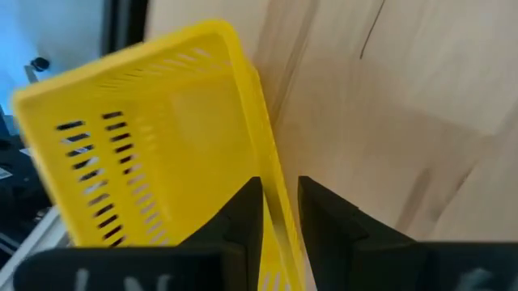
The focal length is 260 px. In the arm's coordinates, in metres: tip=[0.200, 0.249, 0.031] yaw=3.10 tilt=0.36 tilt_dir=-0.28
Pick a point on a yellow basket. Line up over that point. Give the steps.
Yellow basket: at (146, 128)
Spot straight below the gripper: (283, 188)
Error right in the picture: about -0.100 m
Error up in the picture: about 0.012 m
Picture right, in the arm's axes = (cos(yaw), sin(yaw)) = (cos(3.10), sin(3.10)) = (-0.999, 0.042)
Picture up, in the arm's axes = (-sin(yaw), cos(yaw)) = (-0.042, -0.999)
Move = error right * picture right + error up * picture up = -0.100 * (-0.999, 0.042) + 0.012 * (-0.042, -0.999) = (0.099, -0.016) m
New position = tip + move = (0.200, 0.249) + (0.099, -0.016) = (0.299, 0.233) m
Length of the move = sqrt(0.099^2 + (-0.016)^2) = 0.100 m
Lined up before the move (within 0.02 m)? 0.100 >= 0.02, so no
